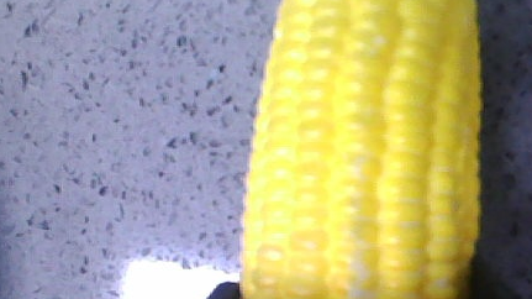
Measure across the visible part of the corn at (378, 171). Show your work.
True size ≈ 4.3 cm
Edge pixels: (248, 170), (479, 173)
Apparent size = √((479 - 248)² + (173 - 170)²) = 231 px
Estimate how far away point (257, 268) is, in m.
0.104
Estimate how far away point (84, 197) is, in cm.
16.1
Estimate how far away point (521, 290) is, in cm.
14.1
